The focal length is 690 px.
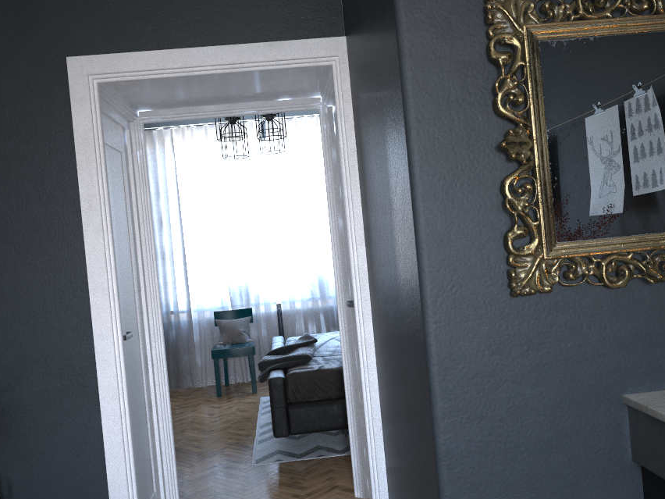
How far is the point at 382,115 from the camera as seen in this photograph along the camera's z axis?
6.95ft

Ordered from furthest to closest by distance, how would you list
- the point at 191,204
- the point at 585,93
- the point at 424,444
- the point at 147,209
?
the point at 191,204 > the point at 147,209 > the point at 424,444 > the point at 585,93

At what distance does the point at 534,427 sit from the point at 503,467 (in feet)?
0.43

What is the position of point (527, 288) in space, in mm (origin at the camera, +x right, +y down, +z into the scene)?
(496, 99, 1769)

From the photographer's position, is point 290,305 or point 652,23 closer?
point 652,23

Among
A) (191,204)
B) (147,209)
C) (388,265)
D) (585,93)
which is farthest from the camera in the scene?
(191,204)

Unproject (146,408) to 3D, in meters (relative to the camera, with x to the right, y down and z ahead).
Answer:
(-0.96, 0.82, 3.57)

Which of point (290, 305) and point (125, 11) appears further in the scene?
point (290, 305)

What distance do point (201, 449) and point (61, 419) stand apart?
2.37 meters

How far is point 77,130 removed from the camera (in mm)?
2783

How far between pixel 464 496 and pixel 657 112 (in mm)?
1113

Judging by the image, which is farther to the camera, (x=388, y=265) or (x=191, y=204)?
(x=191, y=204)

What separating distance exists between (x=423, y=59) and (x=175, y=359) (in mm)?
6164

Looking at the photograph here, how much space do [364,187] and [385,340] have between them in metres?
0.62

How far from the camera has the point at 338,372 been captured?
15.6 feet

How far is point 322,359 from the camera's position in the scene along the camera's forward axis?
16.4 ft

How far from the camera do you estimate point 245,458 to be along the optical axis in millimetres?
4744

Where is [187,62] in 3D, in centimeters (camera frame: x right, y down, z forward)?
(-59, -76, 281)

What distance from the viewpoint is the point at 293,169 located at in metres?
7.43

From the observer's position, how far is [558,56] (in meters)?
1.78

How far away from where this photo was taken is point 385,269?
238cm

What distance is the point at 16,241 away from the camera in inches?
110

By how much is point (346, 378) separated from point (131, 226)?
56.1 inches
